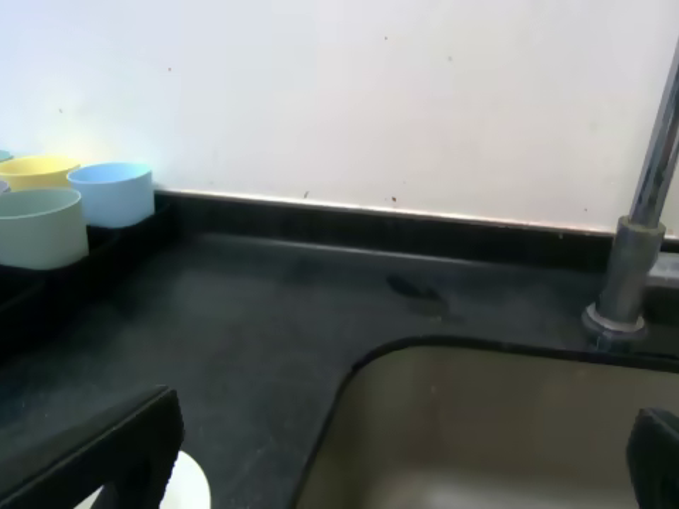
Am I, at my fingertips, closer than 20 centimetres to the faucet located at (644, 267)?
No.

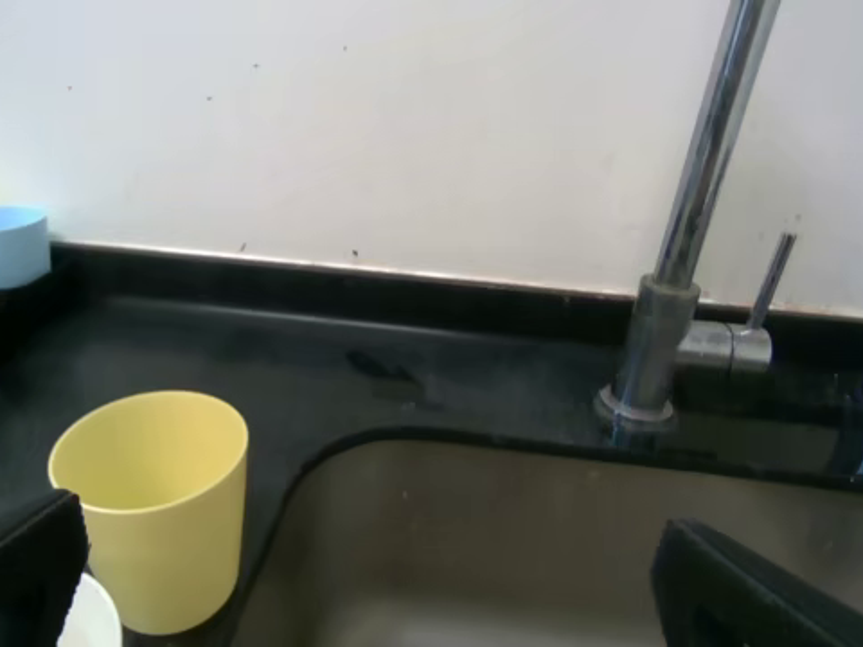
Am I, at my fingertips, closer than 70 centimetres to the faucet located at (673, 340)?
Yes.

